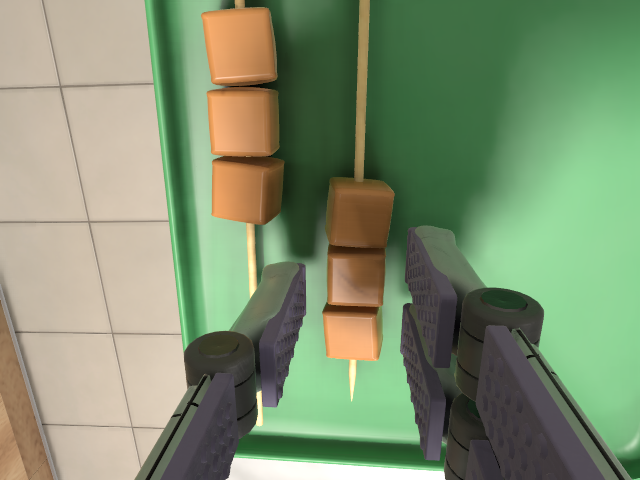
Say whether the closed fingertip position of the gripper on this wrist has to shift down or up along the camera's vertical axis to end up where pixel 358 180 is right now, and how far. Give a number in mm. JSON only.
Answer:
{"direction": "up", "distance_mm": 42}

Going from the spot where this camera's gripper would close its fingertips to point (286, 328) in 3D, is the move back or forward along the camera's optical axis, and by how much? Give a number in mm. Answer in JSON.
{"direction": "back", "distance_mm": 18}

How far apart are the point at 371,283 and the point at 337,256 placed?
0.01 m

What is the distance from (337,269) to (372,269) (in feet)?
0.04

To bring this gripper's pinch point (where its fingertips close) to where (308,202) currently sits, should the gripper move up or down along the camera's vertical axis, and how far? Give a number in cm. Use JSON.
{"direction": "up", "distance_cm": 3.6}

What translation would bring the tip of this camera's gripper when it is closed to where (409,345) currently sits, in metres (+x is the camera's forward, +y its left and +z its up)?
(0.005, -0.017, -0.009)

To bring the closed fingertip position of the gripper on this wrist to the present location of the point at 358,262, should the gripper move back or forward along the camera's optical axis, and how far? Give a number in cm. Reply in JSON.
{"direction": "forward", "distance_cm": 2.0}

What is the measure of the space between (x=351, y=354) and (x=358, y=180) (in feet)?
0.21

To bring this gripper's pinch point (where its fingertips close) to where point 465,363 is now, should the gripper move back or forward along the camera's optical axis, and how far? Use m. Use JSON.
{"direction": "back", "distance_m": 0.040}

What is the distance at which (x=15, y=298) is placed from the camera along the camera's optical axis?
3.735ft

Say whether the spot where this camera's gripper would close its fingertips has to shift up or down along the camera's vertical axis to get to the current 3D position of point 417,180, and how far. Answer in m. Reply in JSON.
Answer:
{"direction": "up", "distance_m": 0.043}

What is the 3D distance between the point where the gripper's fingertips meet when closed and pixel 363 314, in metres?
0.03

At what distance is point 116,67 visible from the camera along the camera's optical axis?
36.61 inches

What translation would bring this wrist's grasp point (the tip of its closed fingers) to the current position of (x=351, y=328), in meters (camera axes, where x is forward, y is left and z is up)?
(0.029, -0.001, -0.009)

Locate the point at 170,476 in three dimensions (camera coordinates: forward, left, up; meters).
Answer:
(0.065, 0.022, -0.035)

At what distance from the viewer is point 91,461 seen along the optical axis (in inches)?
51.43

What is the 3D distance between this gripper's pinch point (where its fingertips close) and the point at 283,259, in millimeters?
53

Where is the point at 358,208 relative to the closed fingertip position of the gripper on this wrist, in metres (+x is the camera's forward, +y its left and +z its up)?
(0.014, -0.003, 0.032)

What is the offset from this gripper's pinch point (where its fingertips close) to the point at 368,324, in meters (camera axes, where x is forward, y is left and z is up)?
(0.027, -0.007, -0.007)

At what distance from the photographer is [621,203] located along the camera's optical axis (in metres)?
0.16
